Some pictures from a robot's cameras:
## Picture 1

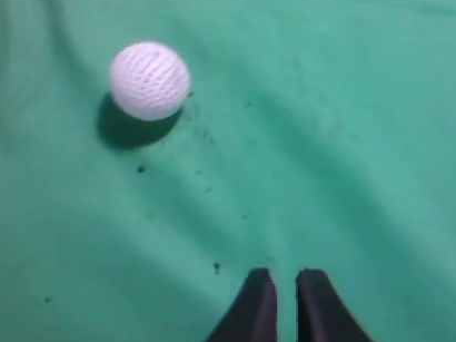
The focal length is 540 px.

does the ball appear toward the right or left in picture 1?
Left.
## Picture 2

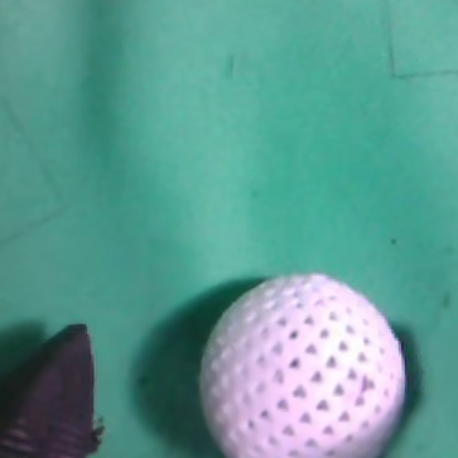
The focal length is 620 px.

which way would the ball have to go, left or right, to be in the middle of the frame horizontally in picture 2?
Left.
